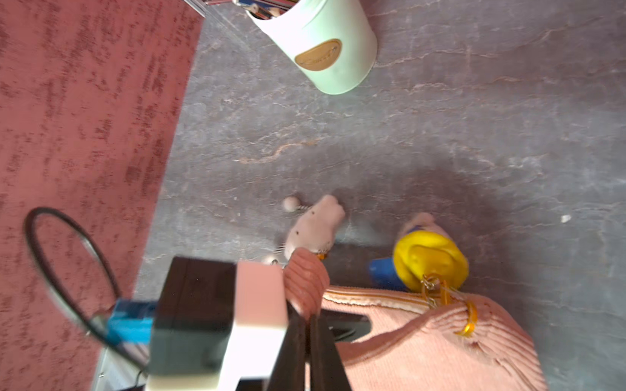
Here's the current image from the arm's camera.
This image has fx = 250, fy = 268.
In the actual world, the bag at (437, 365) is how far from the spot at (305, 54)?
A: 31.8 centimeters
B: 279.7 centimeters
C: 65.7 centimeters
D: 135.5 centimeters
A: 31.8 centimeters
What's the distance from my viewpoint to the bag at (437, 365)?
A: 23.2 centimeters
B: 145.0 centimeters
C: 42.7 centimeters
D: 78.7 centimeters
A: 23.2 centimeters
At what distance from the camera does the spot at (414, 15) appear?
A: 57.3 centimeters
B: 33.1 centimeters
B: 33.1 centimeters
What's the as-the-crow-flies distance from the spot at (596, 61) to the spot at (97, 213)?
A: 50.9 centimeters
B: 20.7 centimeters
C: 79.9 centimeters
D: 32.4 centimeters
C: 79.9 centimeters
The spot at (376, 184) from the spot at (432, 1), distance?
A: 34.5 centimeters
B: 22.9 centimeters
B: 22.9 centimeters
